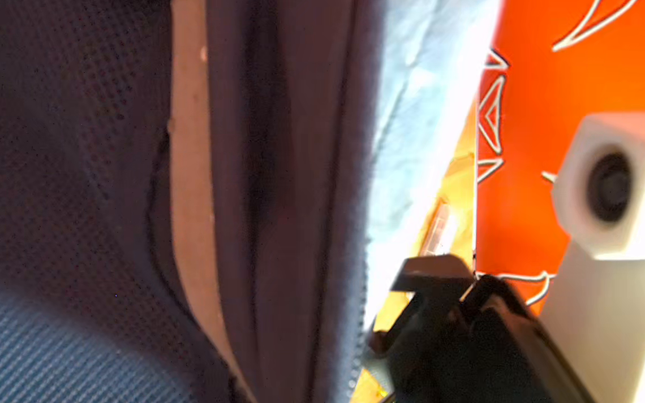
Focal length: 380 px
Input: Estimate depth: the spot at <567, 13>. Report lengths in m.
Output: Somewhere near 0.544 m.
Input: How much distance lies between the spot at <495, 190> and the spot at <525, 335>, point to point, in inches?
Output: Best guess: 22.8 in.
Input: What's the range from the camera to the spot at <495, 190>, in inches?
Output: Somewhere near 26.4 in.
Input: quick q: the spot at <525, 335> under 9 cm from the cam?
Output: nope
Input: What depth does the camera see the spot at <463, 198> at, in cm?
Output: Roughly 57.3 cm.
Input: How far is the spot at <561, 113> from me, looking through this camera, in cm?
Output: The camera is 57.6 cm from the spot at <561, 113>.
